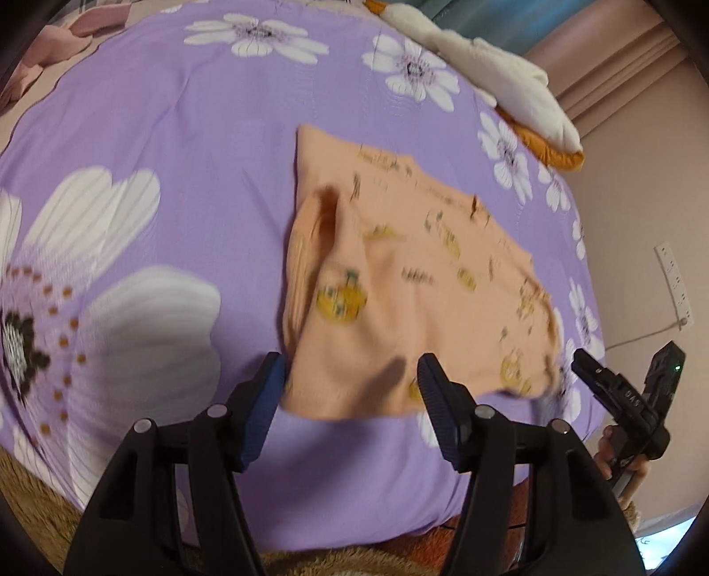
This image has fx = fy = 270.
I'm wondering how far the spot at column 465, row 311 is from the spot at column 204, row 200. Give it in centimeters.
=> 18.5 cm
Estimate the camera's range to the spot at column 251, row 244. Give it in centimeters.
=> 14.4 cm
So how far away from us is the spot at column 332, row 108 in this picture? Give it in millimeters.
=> 253 mm
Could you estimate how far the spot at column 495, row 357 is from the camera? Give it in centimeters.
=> 18.1 cm
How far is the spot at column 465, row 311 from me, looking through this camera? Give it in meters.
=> 0.181 m
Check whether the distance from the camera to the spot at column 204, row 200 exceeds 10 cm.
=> Yes
